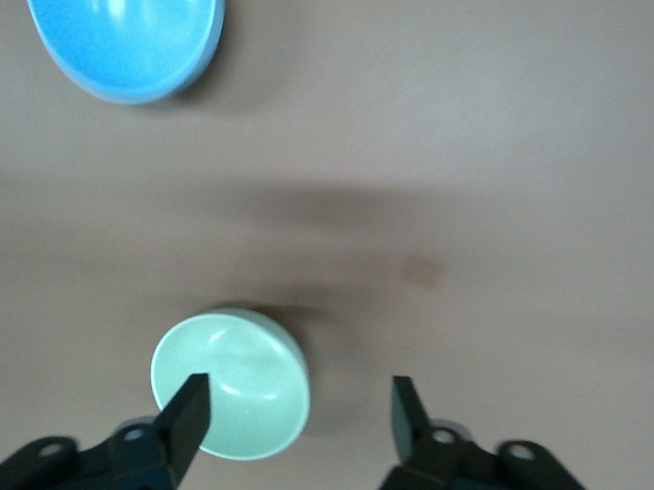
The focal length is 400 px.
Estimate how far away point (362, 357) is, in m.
0.347
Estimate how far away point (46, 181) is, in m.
0.349
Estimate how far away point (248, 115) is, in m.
0.308
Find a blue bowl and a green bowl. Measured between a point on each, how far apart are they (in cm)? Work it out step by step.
Blue bowl: at (130, 51), depth ≈ 30.0 cm
Green bowl: at (255, 364), depth ≈ 34.9 cm
Gap across the image ≈ 26.9 cm
Depth gap = 34.9 - 30.0 = 4.9 cm
Total distance = √(gap across the image² + depth gap²) = √(26.9² + 4.9²) = 27.3 cm
